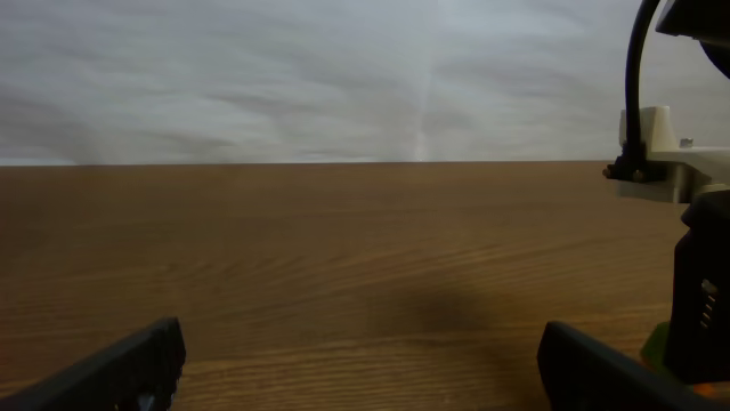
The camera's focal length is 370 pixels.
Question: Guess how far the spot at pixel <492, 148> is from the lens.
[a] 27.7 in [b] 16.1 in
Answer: [a] 27.7 in

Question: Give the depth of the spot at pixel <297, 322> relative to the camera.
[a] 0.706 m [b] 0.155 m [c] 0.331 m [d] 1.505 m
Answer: [c] 0.331 m

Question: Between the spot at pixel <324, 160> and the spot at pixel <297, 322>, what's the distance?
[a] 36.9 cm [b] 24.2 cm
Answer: [a] 36.9 cm

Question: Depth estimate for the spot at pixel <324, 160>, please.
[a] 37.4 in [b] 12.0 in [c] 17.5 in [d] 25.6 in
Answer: [d] 25.6 in

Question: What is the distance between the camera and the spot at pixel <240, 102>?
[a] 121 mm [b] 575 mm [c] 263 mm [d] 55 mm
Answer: [b] 575 mm

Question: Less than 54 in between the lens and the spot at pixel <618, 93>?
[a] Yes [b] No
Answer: [a] Yes

